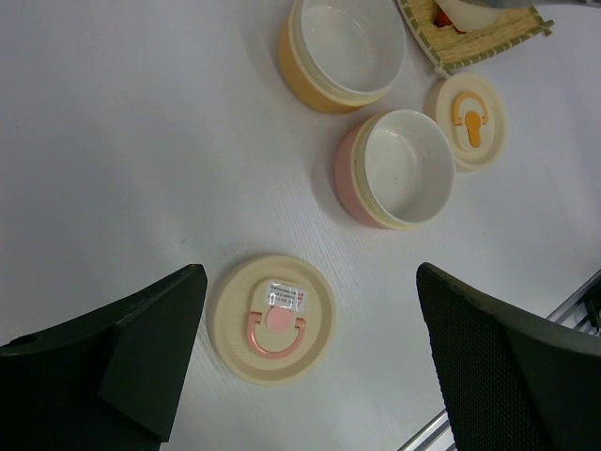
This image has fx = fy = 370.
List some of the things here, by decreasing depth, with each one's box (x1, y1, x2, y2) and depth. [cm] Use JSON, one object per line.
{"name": "beige lid with orange handle", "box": [424, 73, 506, 172], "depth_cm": 42.5}
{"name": "woven bamboo tray", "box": [396, 0, 554, 76], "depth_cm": 42.3}
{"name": "yellow bowl", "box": [279, 0, 405, 114], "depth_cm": 35.8}
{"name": "pink bowl", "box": [334, 122, 389, 229], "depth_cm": 34.8}
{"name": "beige lid with pink handle", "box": [209, 256, 335, 385], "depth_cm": 32.0}

